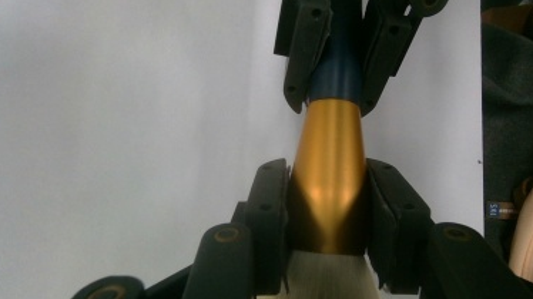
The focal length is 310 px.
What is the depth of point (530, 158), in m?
0.240
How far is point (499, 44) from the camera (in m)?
0.252
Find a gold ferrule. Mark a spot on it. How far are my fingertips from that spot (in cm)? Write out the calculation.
Where the fingertips would meet: pixel (321, 185), depth ≈ 11.4 cm
Gold ferrule: pixel (327, 204), depth ≈ 7.6 cm
Forward = object depth − fingertip depth = 7.6 − 11.4 = -3.8 cm
Right of the fingertips ≈ -0.2 cm
Down from the fingertips ≈ 0.2 cm
Total distance = √(forward² + right² + down²) = √((-3.8)² + (-0.2)² + 0.2²) = 3.8 cm
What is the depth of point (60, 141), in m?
0.138
